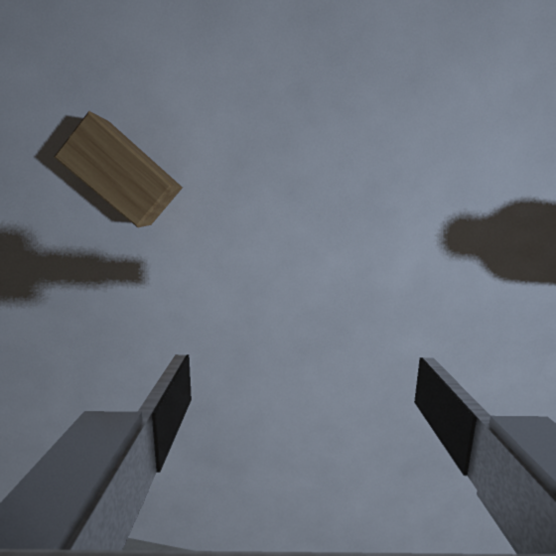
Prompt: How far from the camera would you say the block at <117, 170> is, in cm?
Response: 21.1 centimetres

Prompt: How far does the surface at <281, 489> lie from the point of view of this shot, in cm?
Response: 30.8 centimetres

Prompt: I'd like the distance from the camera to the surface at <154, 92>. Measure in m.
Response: 0.230 metres

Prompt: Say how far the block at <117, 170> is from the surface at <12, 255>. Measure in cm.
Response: 11.7 centimetres

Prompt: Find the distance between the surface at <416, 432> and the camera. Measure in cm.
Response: 30.0 centimetres

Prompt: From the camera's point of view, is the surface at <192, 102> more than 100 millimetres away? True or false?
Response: True

